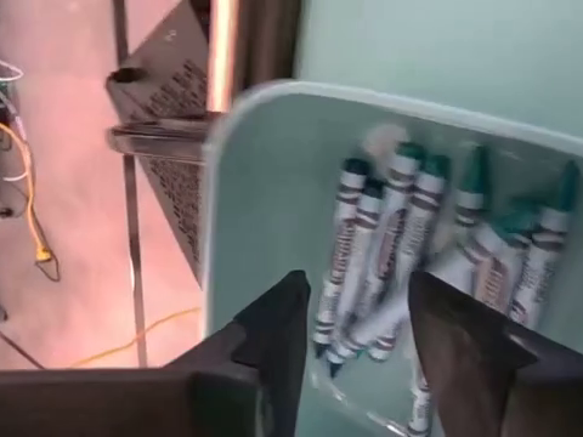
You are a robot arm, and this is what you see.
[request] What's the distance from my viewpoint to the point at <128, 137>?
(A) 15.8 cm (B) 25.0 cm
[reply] A
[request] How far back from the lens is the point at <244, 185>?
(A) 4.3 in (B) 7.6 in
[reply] A
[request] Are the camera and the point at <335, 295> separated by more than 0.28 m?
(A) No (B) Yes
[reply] A
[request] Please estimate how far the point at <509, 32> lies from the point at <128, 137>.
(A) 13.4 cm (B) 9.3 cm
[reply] A
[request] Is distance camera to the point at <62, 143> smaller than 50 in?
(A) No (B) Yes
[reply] A
